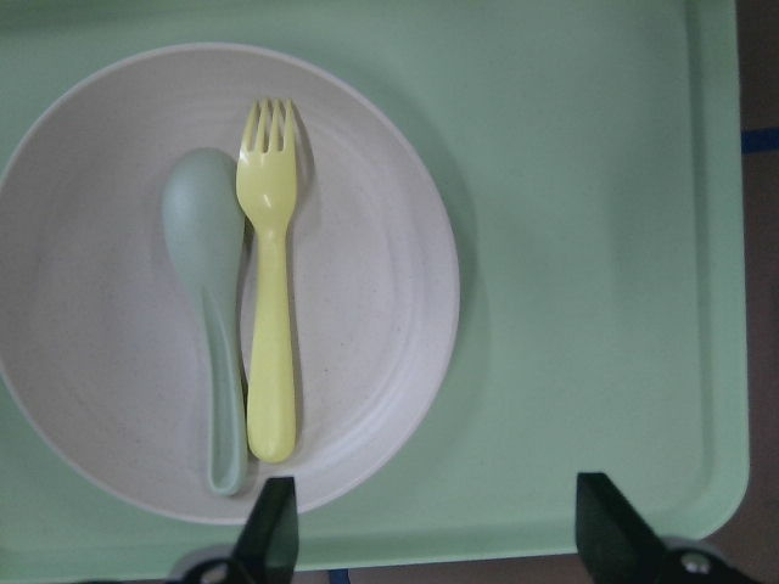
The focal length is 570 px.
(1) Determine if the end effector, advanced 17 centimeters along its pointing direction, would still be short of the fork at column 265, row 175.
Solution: No
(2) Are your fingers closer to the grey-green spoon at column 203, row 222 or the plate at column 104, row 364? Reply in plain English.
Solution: When the grey-green spoon and the plate are compared by distance to the fingertips, the closer is the grey-green spoon.
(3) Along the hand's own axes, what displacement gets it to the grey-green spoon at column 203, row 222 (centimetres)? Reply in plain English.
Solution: Measured from the fingertips in gripper coordinates, the grey-green spoon at column 203, row 222 lies 9.4 centimeters left, 8.0 centimeters up and 9.1 centimeters forward.
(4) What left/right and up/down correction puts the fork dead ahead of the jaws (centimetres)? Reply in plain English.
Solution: Pointing the fingers straight at the fork calls for a shift of 6.5 centimeters left and 9.9 centimeters up.
